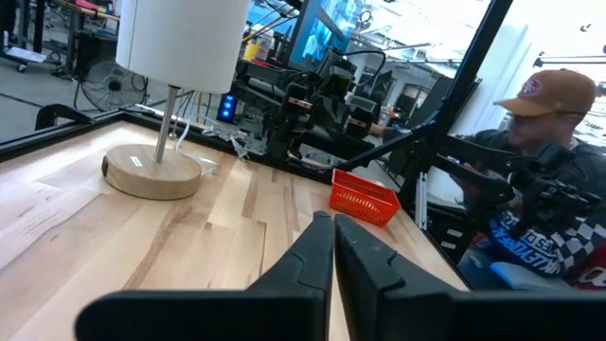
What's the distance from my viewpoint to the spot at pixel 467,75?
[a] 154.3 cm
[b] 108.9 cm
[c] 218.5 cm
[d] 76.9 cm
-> d
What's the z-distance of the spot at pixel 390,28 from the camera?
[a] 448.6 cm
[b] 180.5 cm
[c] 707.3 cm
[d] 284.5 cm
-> a
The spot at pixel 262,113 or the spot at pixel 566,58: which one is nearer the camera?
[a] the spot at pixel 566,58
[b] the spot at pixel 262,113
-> b
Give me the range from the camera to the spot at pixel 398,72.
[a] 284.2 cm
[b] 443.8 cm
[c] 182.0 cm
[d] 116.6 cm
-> b
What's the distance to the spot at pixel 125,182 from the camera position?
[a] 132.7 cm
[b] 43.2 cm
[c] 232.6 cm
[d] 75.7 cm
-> b
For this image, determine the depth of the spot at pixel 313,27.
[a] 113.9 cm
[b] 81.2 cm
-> a
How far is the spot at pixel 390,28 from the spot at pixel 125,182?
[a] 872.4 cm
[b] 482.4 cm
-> b
